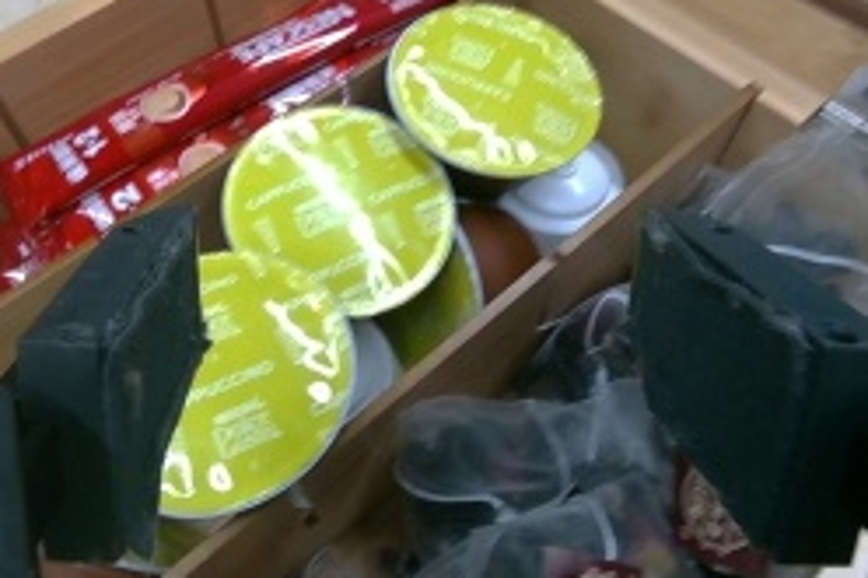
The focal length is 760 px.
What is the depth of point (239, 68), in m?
0.217
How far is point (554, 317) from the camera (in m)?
0.174
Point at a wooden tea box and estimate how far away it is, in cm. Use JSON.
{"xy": [729, 26], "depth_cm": 19.0}
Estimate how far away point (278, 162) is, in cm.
17.6
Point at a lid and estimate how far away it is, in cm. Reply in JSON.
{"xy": [274, 376], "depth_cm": 14.0}
